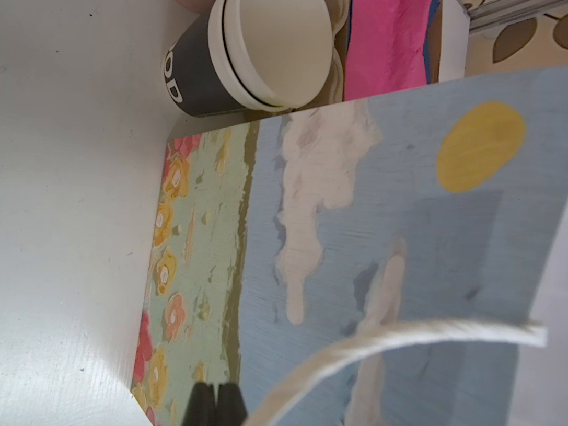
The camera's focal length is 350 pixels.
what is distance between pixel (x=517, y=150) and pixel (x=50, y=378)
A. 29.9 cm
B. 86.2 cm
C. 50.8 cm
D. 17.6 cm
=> A
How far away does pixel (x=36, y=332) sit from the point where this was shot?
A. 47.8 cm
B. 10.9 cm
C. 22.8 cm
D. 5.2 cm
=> C
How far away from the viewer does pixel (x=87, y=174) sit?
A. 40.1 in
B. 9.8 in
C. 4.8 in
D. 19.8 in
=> B
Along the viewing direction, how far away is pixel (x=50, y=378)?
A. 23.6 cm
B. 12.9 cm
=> A
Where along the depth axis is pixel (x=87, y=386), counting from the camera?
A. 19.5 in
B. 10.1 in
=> B
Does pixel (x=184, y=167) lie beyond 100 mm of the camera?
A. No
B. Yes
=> B
